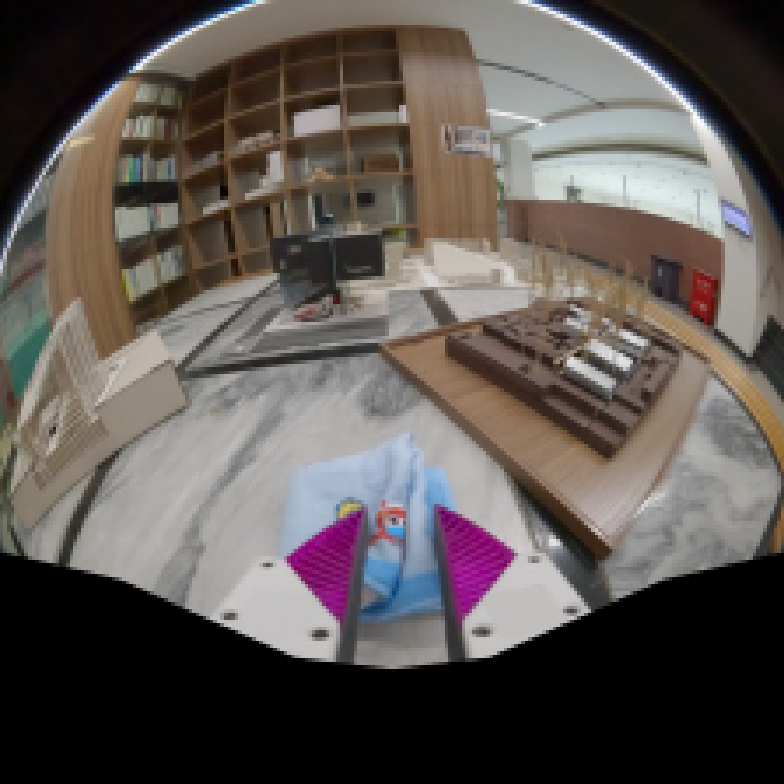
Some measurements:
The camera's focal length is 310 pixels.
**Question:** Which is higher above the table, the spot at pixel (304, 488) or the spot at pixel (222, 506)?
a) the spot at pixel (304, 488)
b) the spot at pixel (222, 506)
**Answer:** a

